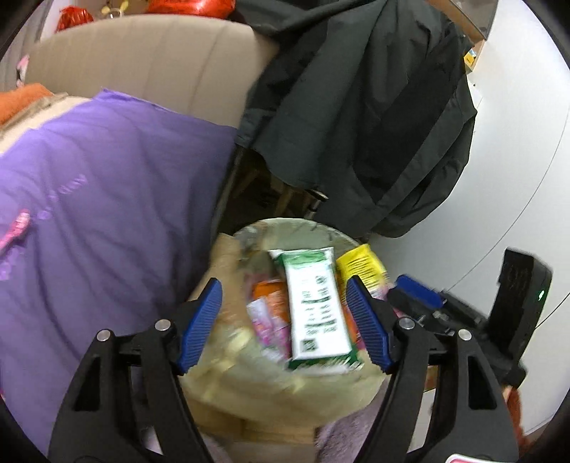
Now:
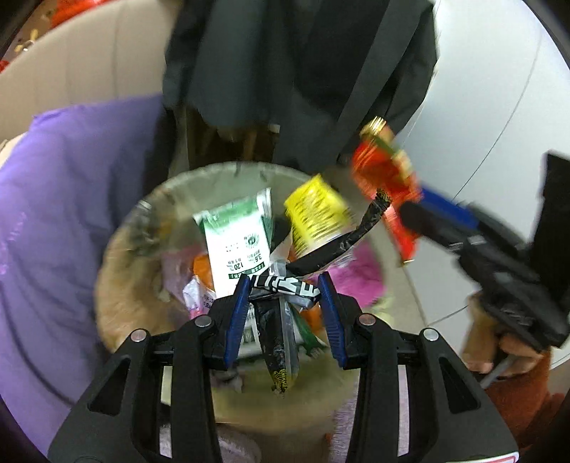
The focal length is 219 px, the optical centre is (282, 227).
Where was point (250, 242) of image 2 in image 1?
[319, 281]
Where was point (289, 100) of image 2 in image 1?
[344, 176]
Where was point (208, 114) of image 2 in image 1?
[274, 165]
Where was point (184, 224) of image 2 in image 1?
[262, 253]
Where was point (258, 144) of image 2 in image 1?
[291, 201]
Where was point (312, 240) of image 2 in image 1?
hidden
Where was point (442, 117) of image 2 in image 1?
[458, 212]
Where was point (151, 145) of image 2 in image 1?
[223, 174]
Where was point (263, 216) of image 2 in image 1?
[330, 265]
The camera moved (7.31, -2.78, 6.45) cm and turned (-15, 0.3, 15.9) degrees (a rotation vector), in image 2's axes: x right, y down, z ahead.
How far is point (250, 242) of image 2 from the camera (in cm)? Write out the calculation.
Same point in image 1: (319, 281)
Lens distortion: small
With the camera's turn undone = (319, 281) rotated by (15, -0.3, -15.9) degrees = (322, 212)
Parallax in x = 322 − 250 = 72 px
Pixels from centre = 322 − 282 = 40 px
Depth = (focal length × move right − pixels from centre × move ahead) ÷ parallax = (219 × 7.31 − 40 × 6.45) ÷ 72 = (1600.89 − 258) ÷ 72 = 1342.89 ÷ 72 = 18.7 cm
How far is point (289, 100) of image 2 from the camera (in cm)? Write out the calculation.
Same point in image 1: (344, 176)
Lens distortion: too large to triangulate
Depth ≈ 36.6 cm
